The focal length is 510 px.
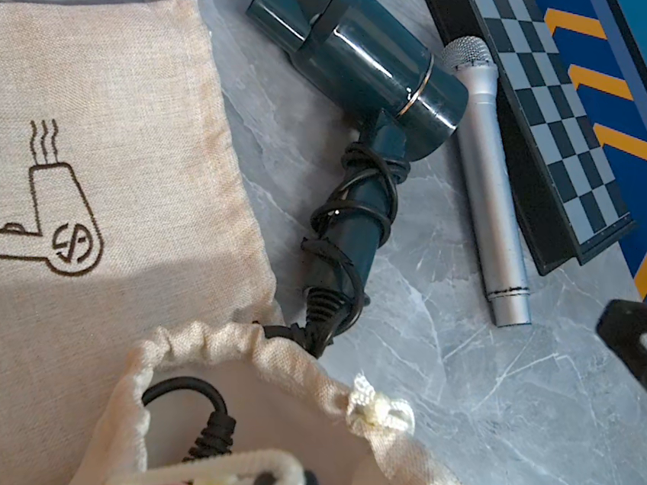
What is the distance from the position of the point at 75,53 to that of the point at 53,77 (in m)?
0.015

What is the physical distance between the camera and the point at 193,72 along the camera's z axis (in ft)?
0.899

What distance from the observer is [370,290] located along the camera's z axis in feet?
1.137

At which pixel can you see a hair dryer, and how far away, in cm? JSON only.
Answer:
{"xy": [365, 52], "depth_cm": 32.4}

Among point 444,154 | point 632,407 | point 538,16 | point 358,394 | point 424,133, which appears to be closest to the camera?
point 358,394

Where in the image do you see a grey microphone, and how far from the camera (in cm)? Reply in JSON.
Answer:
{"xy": [488, 180], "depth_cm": 42.7}

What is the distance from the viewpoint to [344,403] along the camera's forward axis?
7.47 inches

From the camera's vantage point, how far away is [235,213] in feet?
0.923

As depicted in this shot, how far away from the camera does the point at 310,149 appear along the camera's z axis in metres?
0.346

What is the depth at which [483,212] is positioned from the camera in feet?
1.392

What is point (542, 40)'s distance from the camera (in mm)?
559

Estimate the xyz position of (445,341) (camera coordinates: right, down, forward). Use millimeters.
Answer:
(85, 65, 380)

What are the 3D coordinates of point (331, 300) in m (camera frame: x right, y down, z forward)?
(0.003, 0.028, 0.277)

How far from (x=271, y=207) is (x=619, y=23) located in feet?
1.938

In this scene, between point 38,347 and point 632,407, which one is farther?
point 632,407

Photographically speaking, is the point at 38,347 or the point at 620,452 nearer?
the point at 38,347

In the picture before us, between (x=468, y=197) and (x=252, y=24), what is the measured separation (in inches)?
8.75

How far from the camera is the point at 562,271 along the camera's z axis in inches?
20.43

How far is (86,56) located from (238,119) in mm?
97
